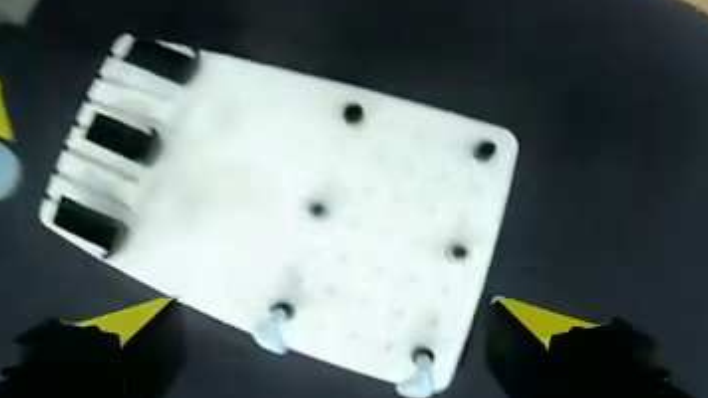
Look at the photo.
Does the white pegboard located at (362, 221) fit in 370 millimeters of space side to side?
yes
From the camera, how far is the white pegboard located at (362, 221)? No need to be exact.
237 millimeters
